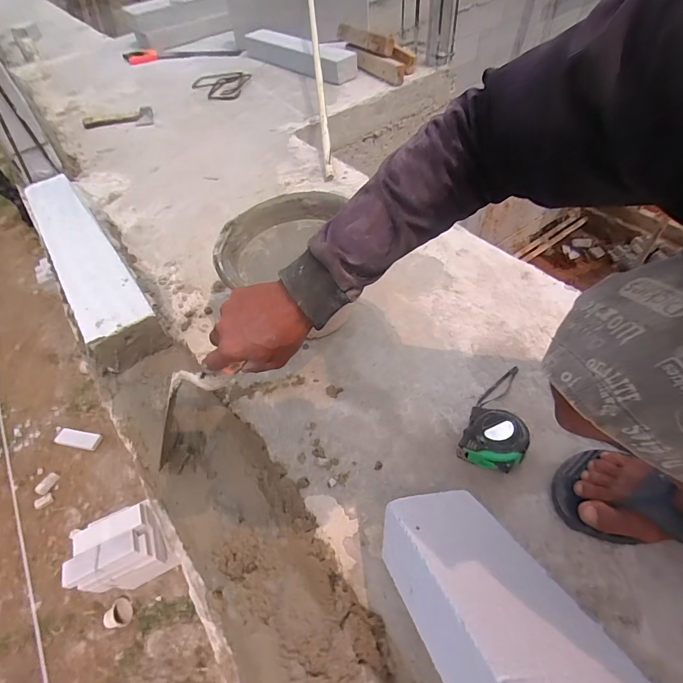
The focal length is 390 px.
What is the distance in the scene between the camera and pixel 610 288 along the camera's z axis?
22.4 cm

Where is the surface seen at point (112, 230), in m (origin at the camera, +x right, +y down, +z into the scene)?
(-0.529, -0.256, 0.904)

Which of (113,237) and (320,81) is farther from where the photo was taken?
(320,81)

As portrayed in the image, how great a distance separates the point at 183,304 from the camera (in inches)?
29.89

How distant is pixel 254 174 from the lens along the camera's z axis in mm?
1041

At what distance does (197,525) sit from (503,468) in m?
0.380

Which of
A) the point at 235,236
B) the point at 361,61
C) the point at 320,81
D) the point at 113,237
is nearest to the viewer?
the point at 235,236

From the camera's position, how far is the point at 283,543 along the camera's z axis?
17.55 inches

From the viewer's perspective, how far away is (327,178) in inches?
39.01

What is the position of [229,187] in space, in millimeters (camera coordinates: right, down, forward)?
(-299, -411, 1042)

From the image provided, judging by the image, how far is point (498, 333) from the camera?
2.161ft

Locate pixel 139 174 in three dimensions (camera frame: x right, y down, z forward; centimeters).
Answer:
(-56.9, -47.0, 110.0)

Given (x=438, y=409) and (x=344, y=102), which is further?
(x=344, y=102)

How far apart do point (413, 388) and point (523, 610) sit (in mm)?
339

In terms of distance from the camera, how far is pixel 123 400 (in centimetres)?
61.1

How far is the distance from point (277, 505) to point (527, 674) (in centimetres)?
30.9

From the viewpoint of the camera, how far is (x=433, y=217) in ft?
1.183

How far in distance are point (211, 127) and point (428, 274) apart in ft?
3.246

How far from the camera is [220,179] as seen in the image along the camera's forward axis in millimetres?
1060

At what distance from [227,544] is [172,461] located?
134 mm

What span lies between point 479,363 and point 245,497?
0.399 meters

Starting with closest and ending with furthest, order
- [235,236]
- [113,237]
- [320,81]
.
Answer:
1. [235,236]
2. [113,237]
3. [320,81]

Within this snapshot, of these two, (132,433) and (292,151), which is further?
(292,151)
